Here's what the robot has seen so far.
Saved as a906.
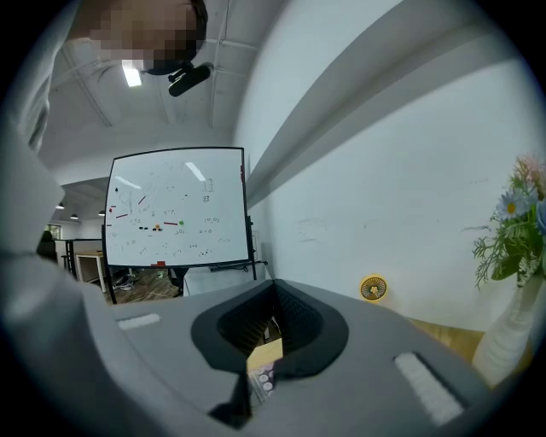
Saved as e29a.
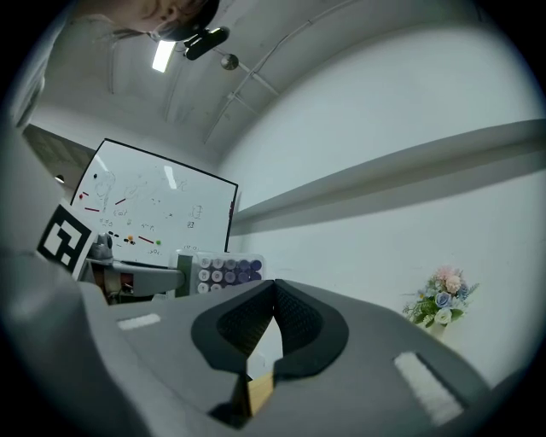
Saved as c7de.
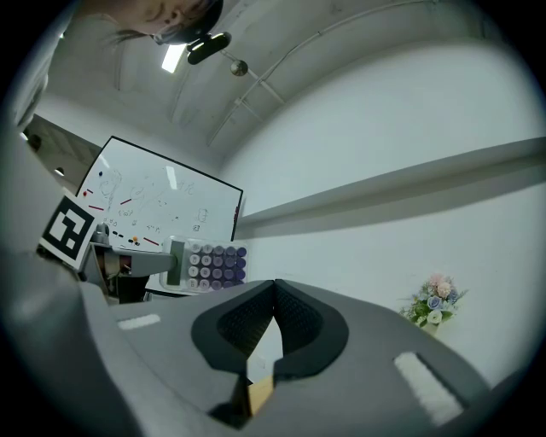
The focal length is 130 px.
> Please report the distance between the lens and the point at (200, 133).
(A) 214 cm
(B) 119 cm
A
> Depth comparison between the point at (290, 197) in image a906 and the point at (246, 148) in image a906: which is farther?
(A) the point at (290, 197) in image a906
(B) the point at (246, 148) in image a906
B
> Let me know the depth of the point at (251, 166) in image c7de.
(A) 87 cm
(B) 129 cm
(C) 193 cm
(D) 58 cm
B
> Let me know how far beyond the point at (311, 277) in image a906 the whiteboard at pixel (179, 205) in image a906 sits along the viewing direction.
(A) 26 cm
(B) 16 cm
B
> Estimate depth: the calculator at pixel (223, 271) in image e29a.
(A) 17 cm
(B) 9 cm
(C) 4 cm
A
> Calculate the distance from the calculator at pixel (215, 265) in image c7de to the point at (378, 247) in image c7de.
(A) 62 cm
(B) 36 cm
A
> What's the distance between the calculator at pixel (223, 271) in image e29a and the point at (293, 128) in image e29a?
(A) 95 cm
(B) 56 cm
A
